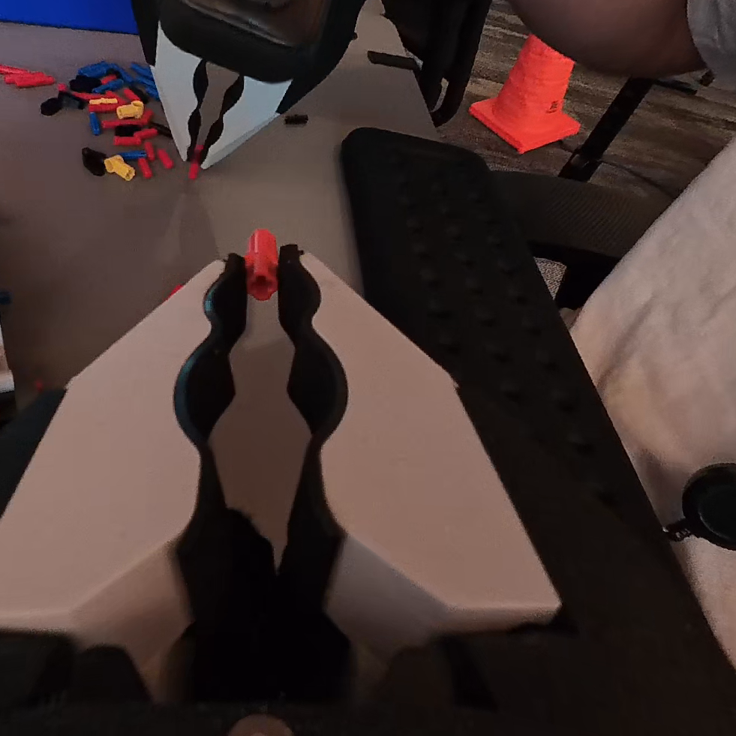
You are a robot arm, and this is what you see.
> Tell me how far into the scene the small red pin at [260, 274] sits, measured from the camera. Don't use digits.
thirteen centimetres
> From this vantage point, how far off is pixel [417, 555]? Don't use digits.
seven centimetres
> What's the spatial distance between pixel [130, 72] and the small red pin at [260, 274]? Don't use digits.
thirty-three centimetres
> Tell me the distance from the viewpoint to pixel [412, 329]. Don't use digits.
twenty-seven centimetres
> How far away does pixel [236, 374] sit from the point where this was shot? Don't use digits.
twenty-five centimetres
> In this picture, how far from the camera is pixel [193, 236]? Don't use digits.
twenty-nine centimetres
> Now determine: pixel [82, 652] or pixel [292, 163], which is farther from the camera?
pixel [292, 163]
